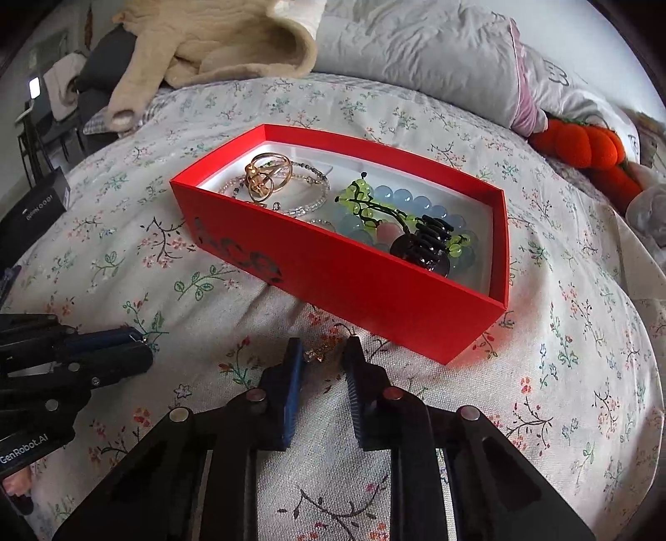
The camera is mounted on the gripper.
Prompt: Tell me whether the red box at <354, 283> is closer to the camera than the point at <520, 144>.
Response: yes

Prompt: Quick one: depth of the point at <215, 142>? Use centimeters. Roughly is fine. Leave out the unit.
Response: 27

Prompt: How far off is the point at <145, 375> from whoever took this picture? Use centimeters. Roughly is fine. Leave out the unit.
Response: 11

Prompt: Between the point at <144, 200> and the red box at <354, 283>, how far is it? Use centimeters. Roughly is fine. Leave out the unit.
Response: 22

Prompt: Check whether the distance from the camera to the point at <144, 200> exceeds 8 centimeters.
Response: yes

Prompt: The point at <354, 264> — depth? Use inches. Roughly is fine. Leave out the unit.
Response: 4

